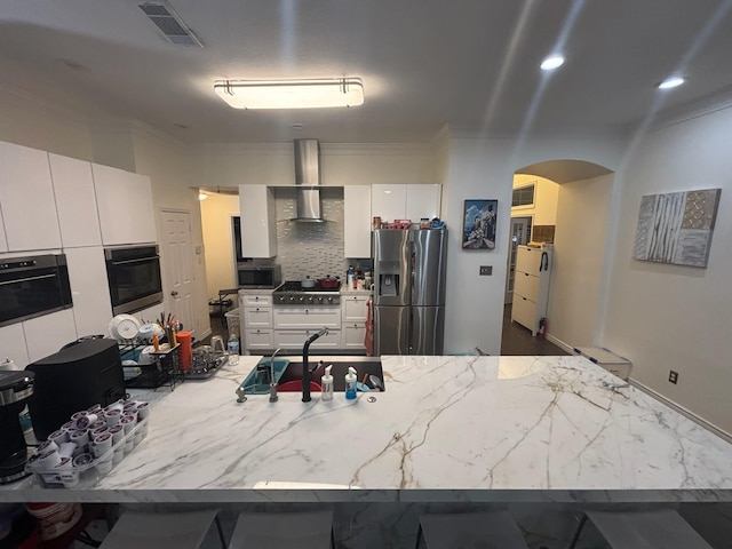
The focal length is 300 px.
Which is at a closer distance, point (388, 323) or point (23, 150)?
point (23, 150)

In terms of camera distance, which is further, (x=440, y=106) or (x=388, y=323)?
(x=388, y=323)

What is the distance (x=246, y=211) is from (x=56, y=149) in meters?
1.77

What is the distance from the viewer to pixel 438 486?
3.17 ft

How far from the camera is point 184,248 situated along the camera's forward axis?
13.0ft

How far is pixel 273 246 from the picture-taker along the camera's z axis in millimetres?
4133

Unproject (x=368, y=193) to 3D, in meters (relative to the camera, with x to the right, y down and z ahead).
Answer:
(0.04, -1.02, 3.76)

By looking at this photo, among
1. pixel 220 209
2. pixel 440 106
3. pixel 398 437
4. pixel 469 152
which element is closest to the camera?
pixel 398 437

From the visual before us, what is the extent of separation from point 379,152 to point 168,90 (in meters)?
2.39

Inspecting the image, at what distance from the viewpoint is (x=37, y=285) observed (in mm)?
2033

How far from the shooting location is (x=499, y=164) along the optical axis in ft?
10.9

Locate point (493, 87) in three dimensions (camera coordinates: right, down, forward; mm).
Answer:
(1009, -1480, 2350)

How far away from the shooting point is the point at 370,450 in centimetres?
112

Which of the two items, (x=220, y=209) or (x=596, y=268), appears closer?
(x=596, y=268)

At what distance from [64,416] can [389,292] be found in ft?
8.99

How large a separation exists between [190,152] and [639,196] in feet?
17.7

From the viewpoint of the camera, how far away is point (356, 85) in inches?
87.4

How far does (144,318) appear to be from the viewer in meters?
3.07

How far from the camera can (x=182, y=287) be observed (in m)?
3.89

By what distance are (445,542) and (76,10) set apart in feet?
9.69

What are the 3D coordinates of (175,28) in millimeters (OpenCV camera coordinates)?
(-1061, -1373, 1654)

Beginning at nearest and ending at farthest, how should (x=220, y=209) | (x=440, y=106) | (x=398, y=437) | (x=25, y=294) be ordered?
(x=398, y=437) < (x=25, y=294) < (x=440, y=106) < (x=220, y=209)

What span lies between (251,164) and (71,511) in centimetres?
379
